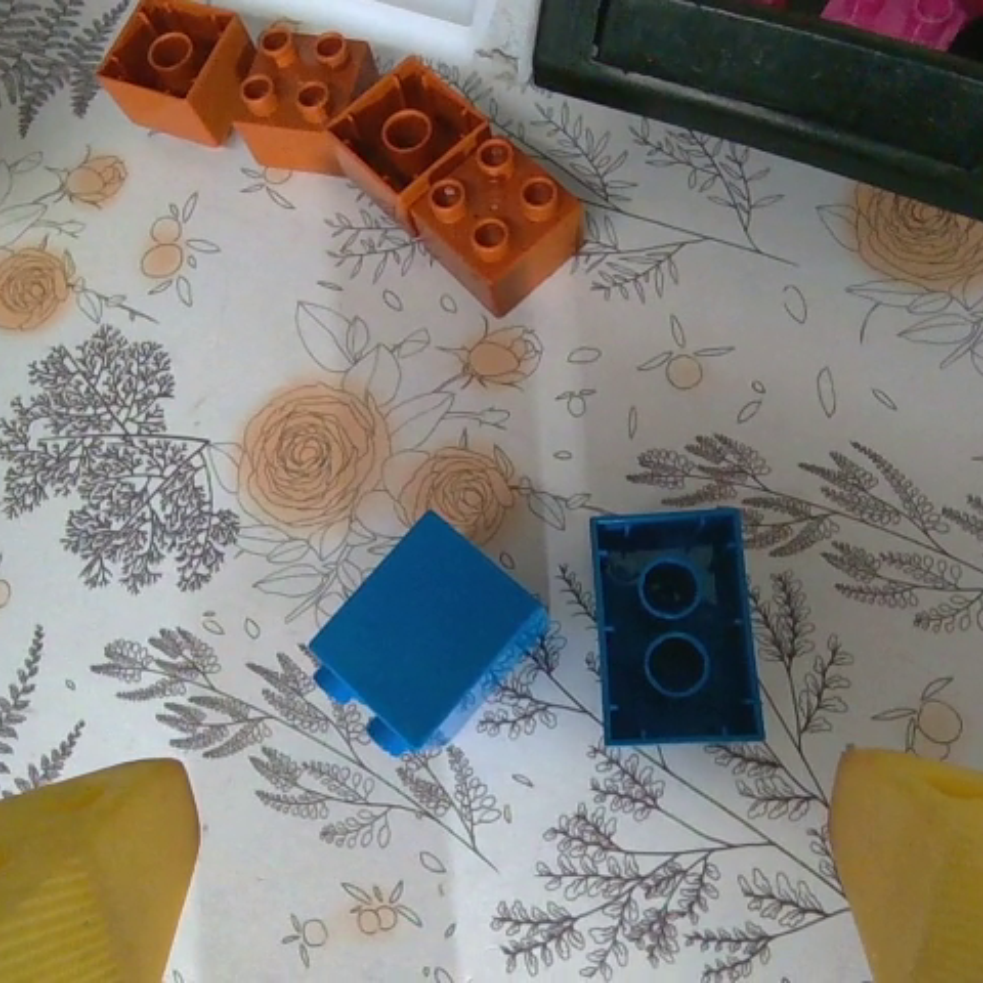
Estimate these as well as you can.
How far forward, along the gripper's axis, is the blue lego seen at 668,572 from the tips of the jaws, in centimetres? 7.7
Is the blue lego seen at 668,572 further left than the gripper is? Answer yes or no. no
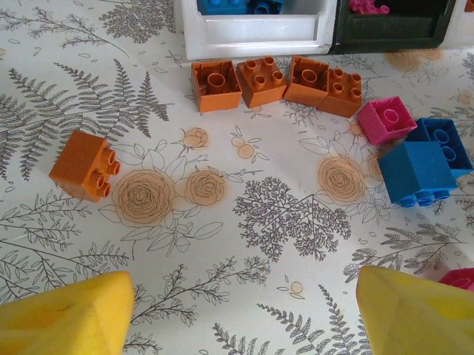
How far forward, along the gripper's axis, is the orange brick seen at 83,169 from the tips of the jaws, in centimetres? 7.6
Is the blue brick seen at 415,170 further left than the gripper is? Answer yes or no. no
